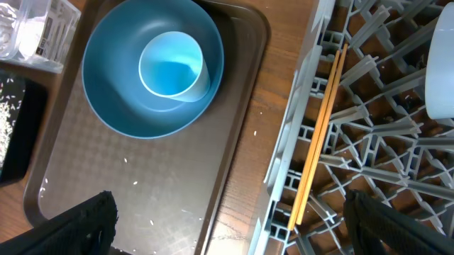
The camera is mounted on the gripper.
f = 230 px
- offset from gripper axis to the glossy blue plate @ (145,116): Left by 120 millimeters, down by 59 millimeters
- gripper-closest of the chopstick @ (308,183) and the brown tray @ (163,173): The chopstick
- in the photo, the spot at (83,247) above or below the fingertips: Below
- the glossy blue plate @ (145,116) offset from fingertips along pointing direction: 247 millimeters
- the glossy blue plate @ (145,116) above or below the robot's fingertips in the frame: Above
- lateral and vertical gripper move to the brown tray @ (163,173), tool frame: Left by 92 millimeters, down by 134 millimeters
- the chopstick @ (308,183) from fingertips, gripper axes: Right by 84 millimeters, down by 79 millimeters, forward by 118 millimeters
